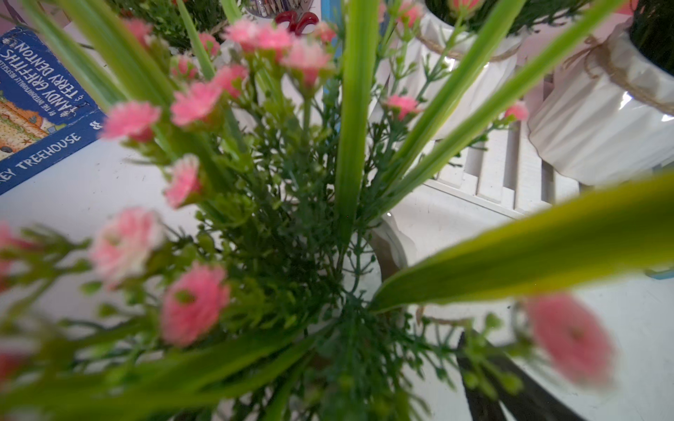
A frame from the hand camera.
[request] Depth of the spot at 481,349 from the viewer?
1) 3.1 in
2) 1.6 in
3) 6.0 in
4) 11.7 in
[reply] 1) 3.1 in
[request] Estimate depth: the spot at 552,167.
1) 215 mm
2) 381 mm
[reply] 1) 215 mm
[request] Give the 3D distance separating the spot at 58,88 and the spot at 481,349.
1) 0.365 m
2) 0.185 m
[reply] 1) 0.365 m
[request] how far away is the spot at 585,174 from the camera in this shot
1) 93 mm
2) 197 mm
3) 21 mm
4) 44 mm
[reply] 2) 197 mm
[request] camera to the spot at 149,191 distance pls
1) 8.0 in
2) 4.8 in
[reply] 1) 8.0 in
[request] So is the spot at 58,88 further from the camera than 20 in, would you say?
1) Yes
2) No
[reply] 2) No
